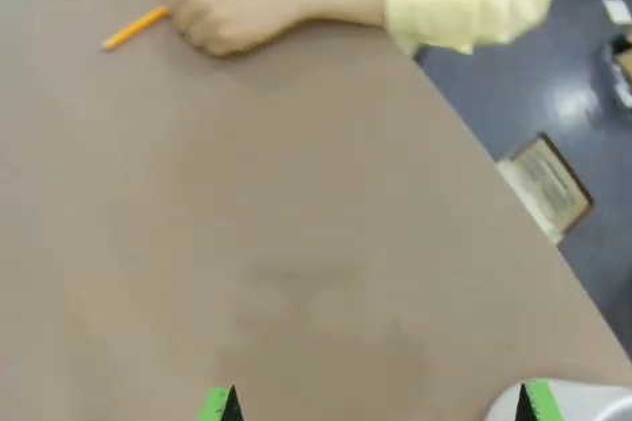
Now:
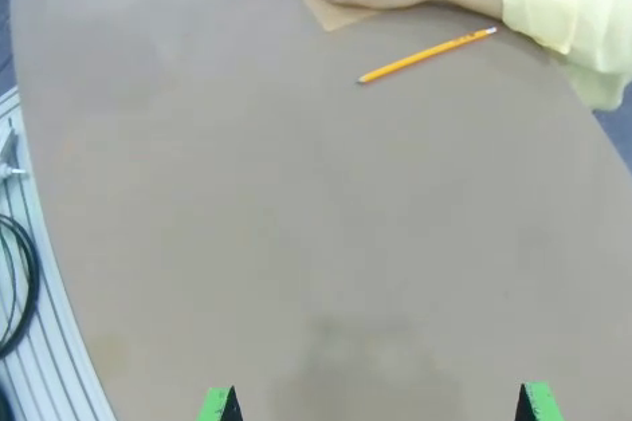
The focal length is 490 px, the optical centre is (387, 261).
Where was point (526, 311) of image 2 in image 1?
[314, 295]
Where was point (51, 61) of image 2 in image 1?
out of view
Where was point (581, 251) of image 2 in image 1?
[382, 208]
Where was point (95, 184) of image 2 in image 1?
out of view
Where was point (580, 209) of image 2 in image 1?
[377, 156]
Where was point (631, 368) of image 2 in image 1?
[467, 345]
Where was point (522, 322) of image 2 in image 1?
[310, 309]
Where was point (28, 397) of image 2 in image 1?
out of view
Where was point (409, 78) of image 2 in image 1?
[157, 32]
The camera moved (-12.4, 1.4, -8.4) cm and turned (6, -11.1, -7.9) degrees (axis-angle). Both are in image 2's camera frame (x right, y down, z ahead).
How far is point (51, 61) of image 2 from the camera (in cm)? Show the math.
Match in image 1: out of view, so can't triangulate
Depth ≈ 47.5 cm
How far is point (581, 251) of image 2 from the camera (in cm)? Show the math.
Match in image 1: (382, 208)
Lens distortion: too large to triangulate
Depth ≈ 47.4 cm
